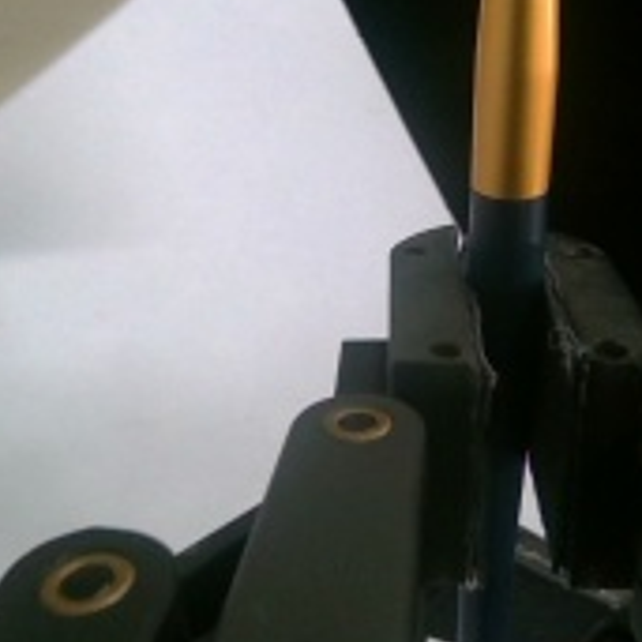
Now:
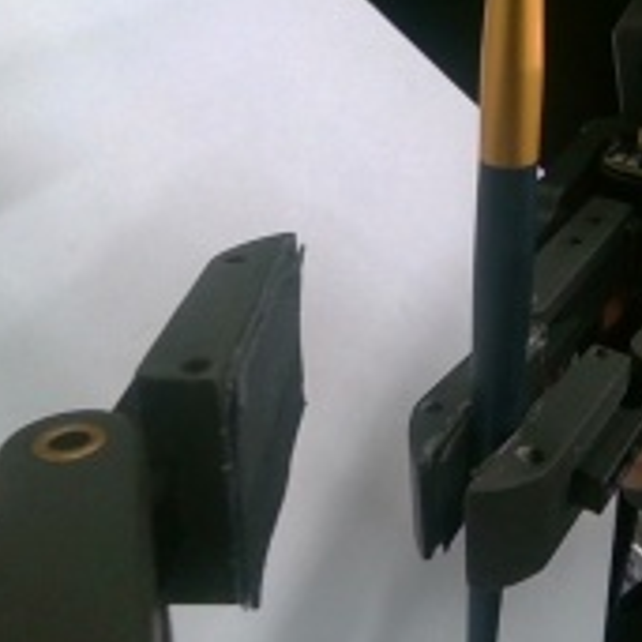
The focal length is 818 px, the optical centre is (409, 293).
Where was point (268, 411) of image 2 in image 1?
on the gripper
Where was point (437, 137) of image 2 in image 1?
hidden
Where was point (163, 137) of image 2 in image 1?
[228, 247]
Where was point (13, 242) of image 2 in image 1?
[47, 286]
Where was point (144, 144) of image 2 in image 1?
[208, 247]
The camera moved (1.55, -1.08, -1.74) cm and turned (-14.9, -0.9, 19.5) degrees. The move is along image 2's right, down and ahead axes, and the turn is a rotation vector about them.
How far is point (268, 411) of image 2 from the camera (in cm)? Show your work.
Match in image 1: it moves with the camera, so can't triangulate
Depth by eye ≈ 8.8 cm
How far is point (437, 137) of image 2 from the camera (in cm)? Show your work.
Match in image 1: hidden, so can't triangulate
Depth by eye ≈ 44.3 cm
